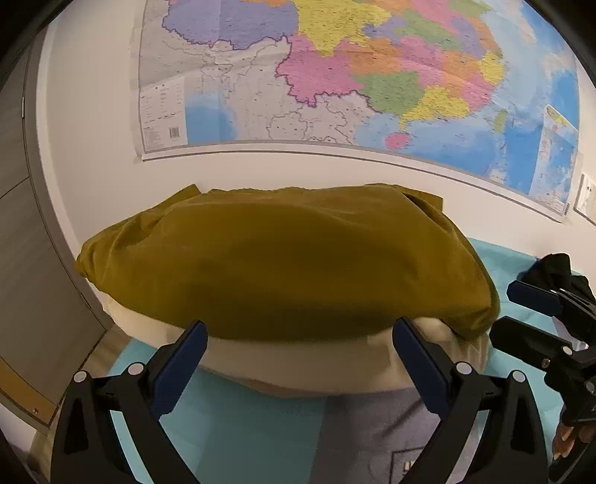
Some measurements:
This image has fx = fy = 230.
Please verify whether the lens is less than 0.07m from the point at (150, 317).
no
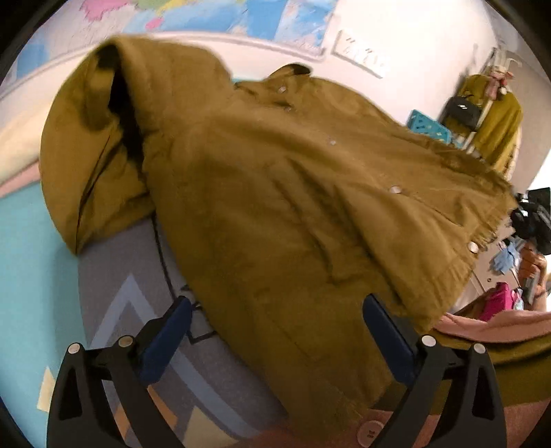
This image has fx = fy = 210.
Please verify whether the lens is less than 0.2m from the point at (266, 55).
no
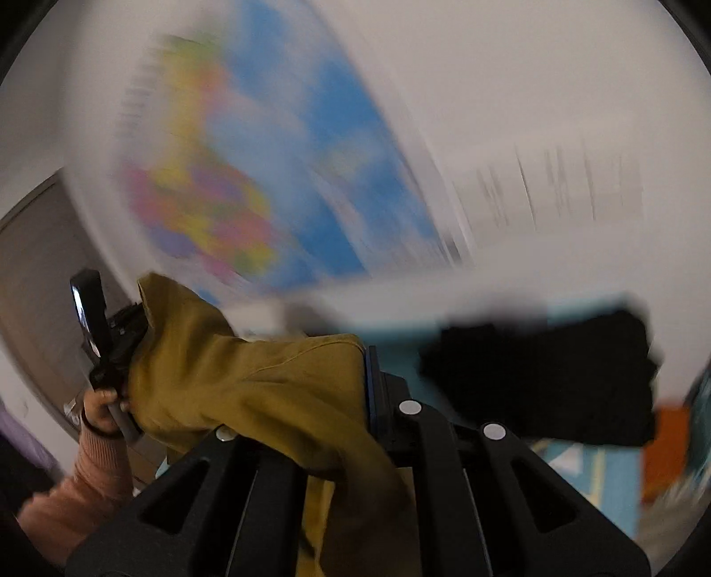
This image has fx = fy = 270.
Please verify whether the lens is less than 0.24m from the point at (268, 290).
no
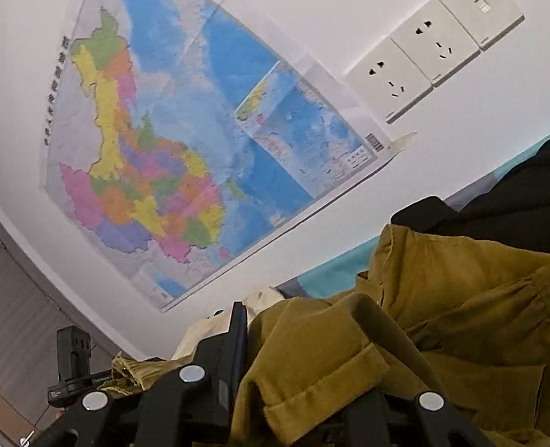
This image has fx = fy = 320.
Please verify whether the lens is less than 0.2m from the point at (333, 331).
yes
